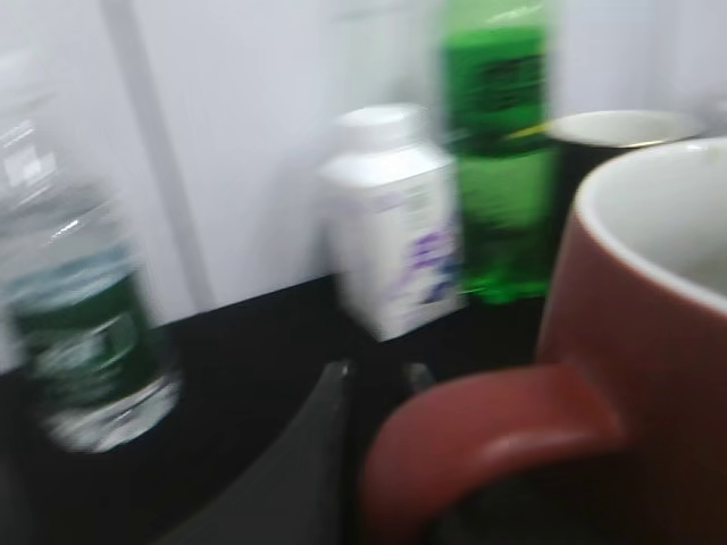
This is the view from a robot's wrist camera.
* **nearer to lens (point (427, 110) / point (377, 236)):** point (377, 236)
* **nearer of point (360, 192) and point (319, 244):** point (360, 192)
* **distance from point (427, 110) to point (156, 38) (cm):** 17.4
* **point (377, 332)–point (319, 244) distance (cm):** 8.9
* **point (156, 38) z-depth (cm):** 29.8
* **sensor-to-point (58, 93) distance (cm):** 28.8
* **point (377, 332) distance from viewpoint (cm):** 31.8
